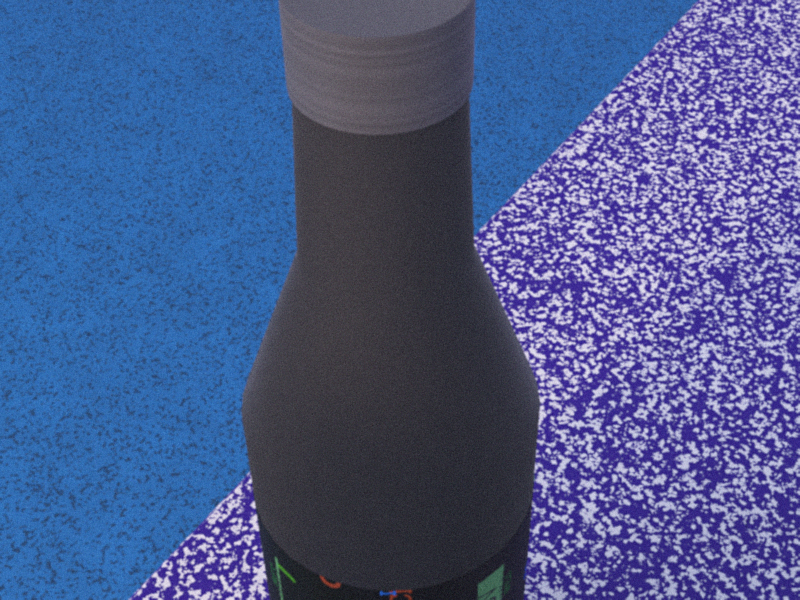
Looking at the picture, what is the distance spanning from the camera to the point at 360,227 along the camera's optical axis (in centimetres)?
20.7

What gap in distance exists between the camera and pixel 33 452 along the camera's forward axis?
1.654 meters

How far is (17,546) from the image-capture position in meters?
1.546

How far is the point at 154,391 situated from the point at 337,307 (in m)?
1.546

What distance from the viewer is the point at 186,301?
6.089 feet

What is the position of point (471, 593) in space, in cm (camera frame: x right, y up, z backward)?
(1.5, -6.0, -26.0)

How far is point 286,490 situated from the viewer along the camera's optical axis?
0.241m

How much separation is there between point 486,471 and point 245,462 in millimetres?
1424

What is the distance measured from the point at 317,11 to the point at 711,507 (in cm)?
26.8

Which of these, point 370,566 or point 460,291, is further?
point 370,566

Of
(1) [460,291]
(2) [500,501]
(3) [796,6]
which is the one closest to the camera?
(1) [460,291]

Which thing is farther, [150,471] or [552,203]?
[150,471]

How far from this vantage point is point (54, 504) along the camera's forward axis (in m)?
1.592

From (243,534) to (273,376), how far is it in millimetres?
177

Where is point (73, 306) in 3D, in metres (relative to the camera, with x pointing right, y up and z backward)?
(-0.474, -0.009, -1.853)

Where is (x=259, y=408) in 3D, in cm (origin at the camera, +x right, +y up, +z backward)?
(-2.7, -2.1, -24.4)

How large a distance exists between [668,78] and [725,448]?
0.219 meters

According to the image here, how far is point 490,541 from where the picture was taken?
0.252 metres

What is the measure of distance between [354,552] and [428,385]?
0.132 ft

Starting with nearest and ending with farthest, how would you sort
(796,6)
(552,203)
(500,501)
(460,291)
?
(460,291)
(500,501)
(552,203)
(796,6)

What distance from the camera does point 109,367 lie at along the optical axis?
1762mm

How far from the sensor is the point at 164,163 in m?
2.098

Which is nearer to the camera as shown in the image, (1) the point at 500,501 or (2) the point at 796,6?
(1) the point at 500,501
